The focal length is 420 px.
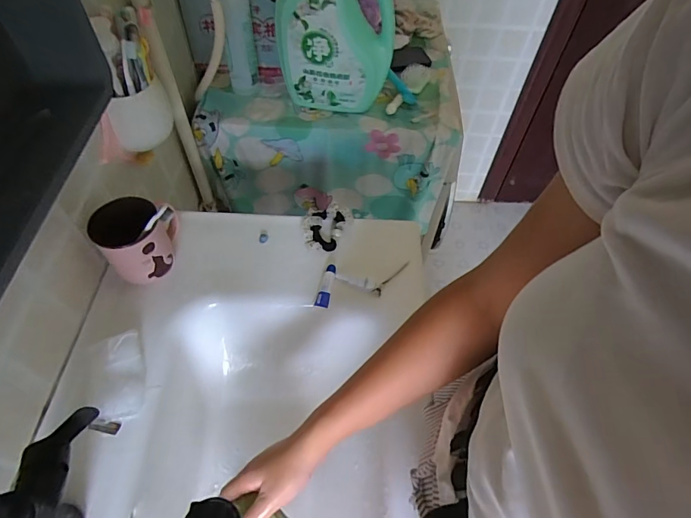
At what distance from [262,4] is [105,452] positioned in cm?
84.4

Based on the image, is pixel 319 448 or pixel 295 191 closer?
pixel 319 448

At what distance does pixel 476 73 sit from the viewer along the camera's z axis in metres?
1.393

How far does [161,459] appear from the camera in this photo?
21.32 inches

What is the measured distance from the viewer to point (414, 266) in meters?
0.652

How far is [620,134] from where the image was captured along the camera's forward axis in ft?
0.653

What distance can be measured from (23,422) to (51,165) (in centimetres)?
28.5

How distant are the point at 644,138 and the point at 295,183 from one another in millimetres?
850

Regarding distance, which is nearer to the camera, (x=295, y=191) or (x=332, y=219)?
(x=332, y=219)

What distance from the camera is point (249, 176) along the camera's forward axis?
969 millimetres

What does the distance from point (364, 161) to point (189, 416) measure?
1.996 feet

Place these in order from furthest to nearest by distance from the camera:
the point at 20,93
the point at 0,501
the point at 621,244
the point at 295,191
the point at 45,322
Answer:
1. the point at 295,191
2. the point at 45,322
3. the point at 20,93
4. the point at 0,501
5. the point at 621,244

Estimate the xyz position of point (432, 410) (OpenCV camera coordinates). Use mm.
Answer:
(90, 157, 439)

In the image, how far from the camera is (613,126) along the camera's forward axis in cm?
20.0

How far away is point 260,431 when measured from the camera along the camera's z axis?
628 millimetres

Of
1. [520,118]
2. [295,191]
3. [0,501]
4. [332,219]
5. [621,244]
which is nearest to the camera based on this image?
[621,244]

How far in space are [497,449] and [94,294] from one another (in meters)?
0.550

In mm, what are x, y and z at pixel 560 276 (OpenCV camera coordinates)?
(110, 9, 216)

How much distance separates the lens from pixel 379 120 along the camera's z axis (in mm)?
885

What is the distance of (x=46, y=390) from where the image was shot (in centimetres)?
50.9

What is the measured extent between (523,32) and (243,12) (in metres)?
0.898

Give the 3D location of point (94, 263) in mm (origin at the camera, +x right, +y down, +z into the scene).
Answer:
(-344, 6, 580)

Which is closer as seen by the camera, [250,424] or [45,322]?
[45,322]
